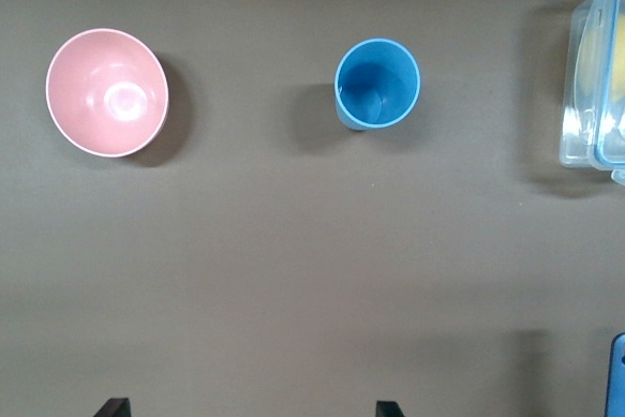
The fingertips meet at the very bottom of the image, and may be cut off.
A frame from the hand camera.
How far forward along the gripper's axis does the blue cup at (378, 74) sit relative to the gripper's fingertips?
~12.9 in
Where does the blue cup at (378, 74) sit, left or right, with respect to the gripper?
right
